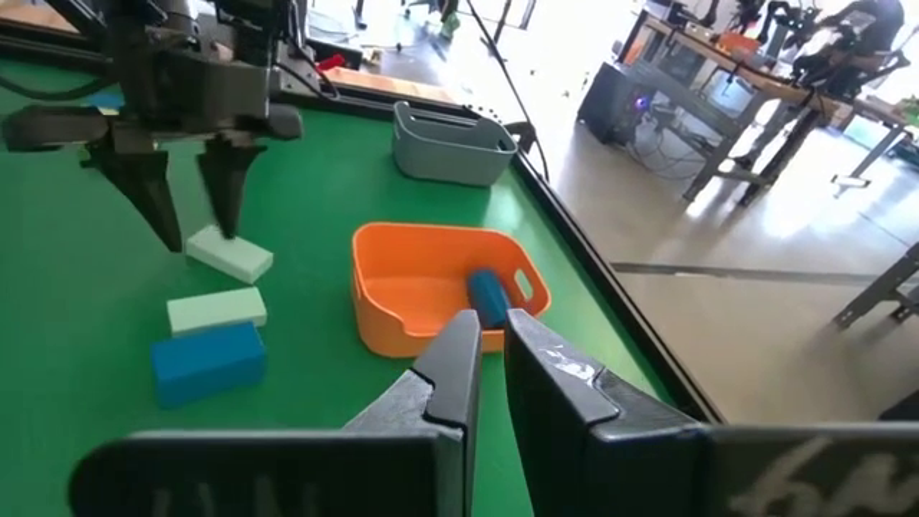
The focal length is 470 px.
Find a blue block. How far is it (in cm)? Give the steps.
Location: (208, 361)
Endpoints: (200, 334), (216, 392)
Apparent size = √((216 - 200)² + (392 - 334)²) = 60 px
Real size ≈ 3.7 cm
Depth = focal length · real size / apparent size = 470 · 3.7 / 60 = 29.0 cm
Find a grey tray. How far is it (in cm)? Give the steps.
Location: (445, 152)
Endpoints: (394, 136), (510, 160)
Apparent size = √((510 - 394)² + (160 - 136)²) = 118 px
Real size ≈ 14.5 cm
Depth = focal length · real size / apparent size = 470 · 14.5 / 118 = 57.8 cm
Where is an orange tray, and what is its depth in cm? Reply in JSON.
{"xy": [417, 259], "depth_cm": 41.1}
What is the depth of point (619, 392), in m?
0.068
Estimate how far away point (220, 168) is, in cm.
35.3
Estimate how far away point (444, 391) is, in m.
0.068
